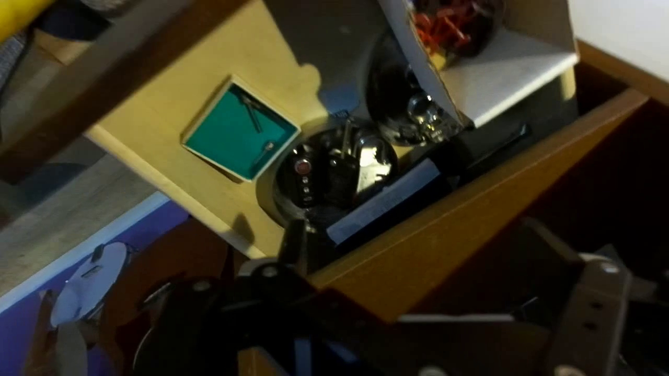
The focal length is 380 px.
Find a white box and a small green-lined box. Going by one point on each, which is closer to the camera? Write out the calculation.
White box: pixel (507, 78), depth ≈ 26.8 cm
Small green-lined box: pixel (240, 132), depth ≈ 32.8 cm
Depths: 26.8 < 32.8
Closer: white box
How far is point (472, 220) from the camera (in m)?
0.294
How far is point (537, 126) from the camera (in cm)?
39.7
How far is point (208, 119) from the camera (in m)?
0.310
